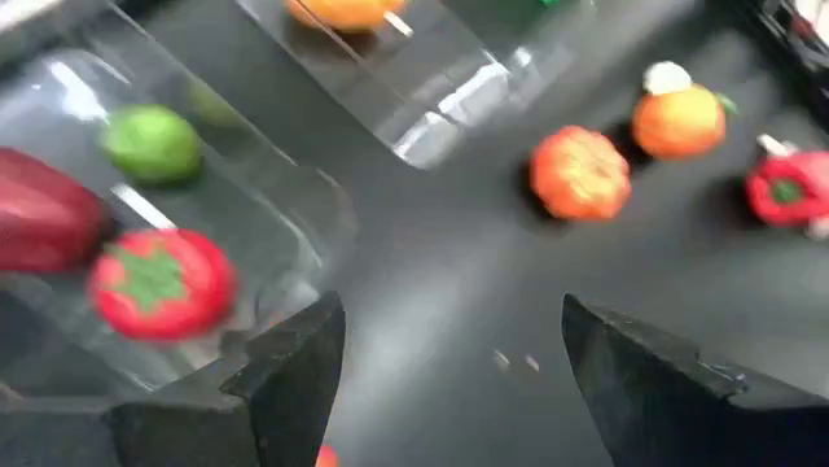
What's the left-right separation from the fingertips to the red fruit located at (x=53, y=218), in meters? 0.210 m to the left
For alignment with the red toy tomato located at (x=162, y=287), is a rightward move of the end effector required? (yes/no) no
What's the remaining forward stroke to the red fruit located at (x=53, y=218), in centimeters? 11.9 cm
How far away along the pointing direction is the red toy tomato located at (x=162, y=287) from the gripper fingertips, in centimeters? 10.5 cm
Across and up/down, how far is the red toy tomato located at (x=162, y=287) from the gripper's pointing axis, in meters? 0.148 m to the left, 0.046 m down
